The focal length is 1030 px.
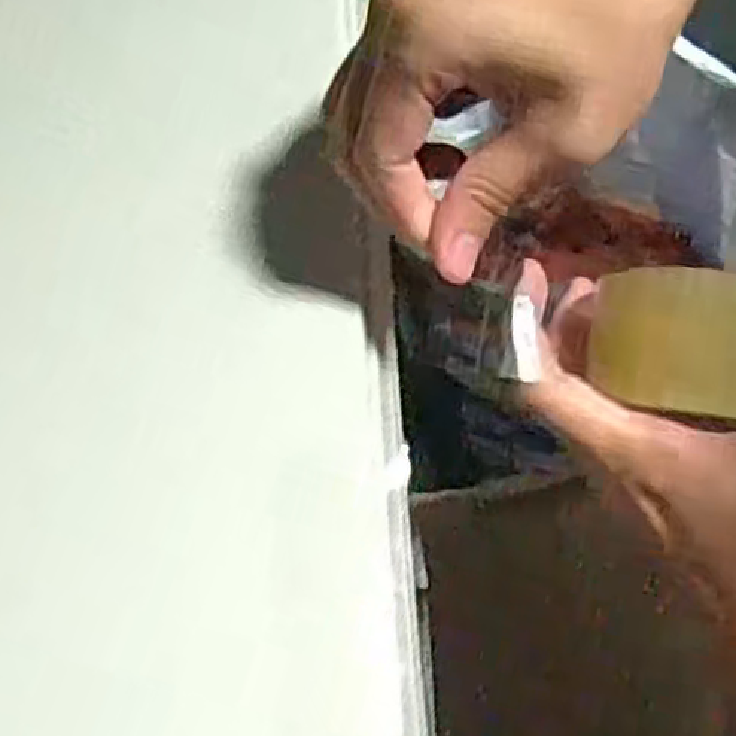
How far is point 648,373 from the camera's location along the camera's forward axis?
0.345 meters

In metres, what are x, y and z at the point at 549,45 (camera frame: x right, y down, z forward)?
(0.052, -0.093, 0.286)

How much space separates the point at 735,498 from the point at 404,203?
0.138m

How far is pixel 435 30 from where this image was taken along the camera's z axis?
27.8 centimetres

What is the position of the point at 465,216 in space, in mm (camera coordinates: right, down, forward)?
(31, -47, 319)

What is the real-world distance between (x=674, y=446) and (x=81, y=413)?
0.284 m

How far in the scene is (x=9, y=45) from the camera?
18.50 inches

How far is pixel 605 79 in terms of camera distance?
0.292 m

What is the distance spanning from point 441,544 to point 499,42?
0.311 metres

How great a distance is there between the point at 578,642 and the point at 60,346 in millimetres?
278

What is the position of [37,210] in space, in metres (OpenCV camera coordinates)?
(-0.150, -0.074, 0.494)

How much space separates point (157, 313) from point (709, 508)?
292mm

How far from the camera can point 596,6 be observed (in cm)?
29.1

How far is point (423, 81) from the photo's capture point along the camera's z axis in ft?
0.944

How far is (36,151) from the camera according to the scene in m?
0.489

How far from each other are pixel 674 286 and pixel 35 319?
295mm

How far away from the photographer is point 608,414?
13.36 inches

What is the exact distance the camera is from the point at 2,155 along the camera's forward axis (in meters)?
0.481
